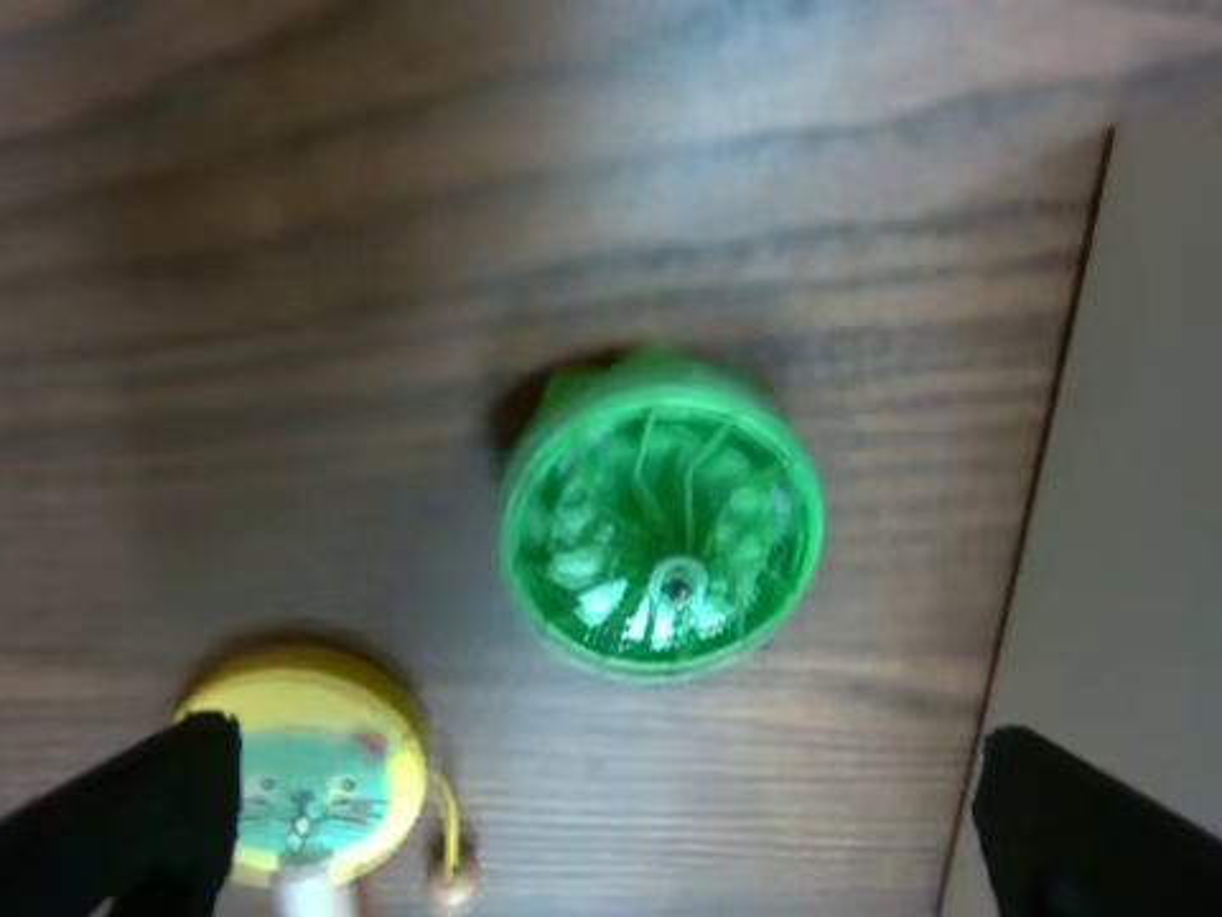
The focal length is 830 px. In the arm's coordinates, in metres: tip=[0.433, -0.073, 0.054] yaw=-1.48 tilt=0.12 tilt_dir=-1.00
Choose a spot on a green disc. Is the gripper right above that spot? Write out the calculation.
Green disc: pixel (665, 505)
Where the gripper would land: (584, 579)
Error right in the picture ≈ 0.013 m
Error up in the picture ≈ 0.013 m
Picture right, in the arm's axes = (cos(yaw), sin(yaw)) = (cos(-1.48), sin(-1.48)) = (0.091, -0.996)
Picture up, in the arm's axes = (-sin(yaw), cos(yaw)) = (0.996, 0.091)
Move = error right × picture right + error up × picture up = 0.013 × (0.091, -0.996) + 0.013 × (0.996, 0.091) = (0.014, -0.012) m
Target = tip + move = (0.433, -0.073) + (0.014, -0.012) = (0.447, -0.085) m
Distance to move = √(0.014² + (-0.012)²) = 0.018 m
Lined up (within 0.02 m)? 0.018 < 0.02, so yes
